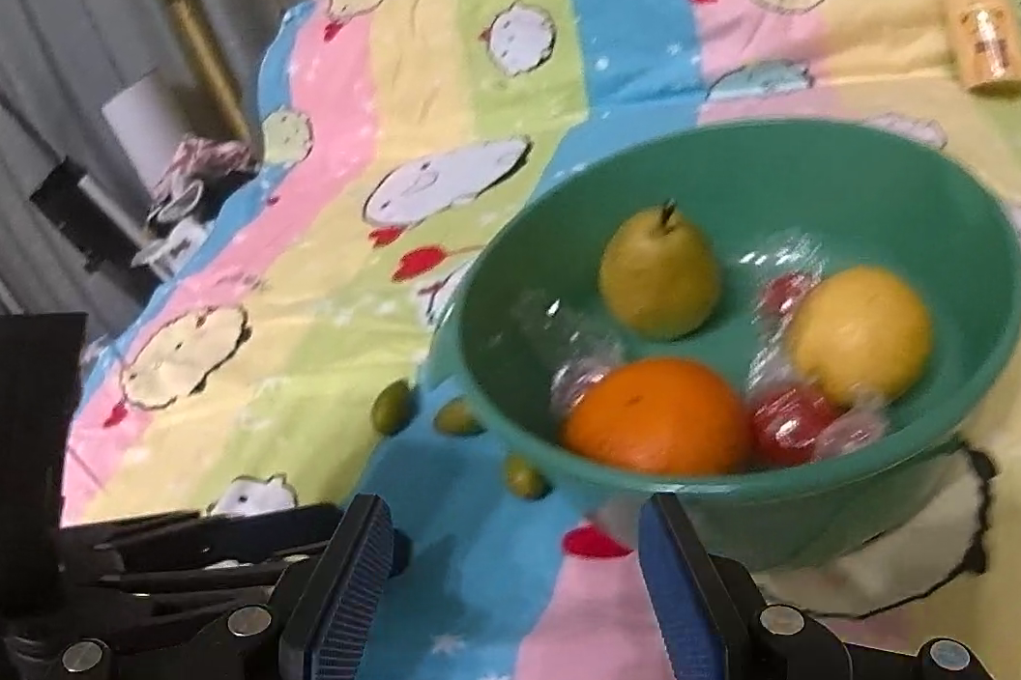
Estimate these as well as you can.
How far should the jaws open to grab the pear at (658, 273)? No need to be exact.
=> approximately 6 cm
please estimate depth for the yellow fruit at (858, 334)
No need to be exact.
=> approximately 18 cm
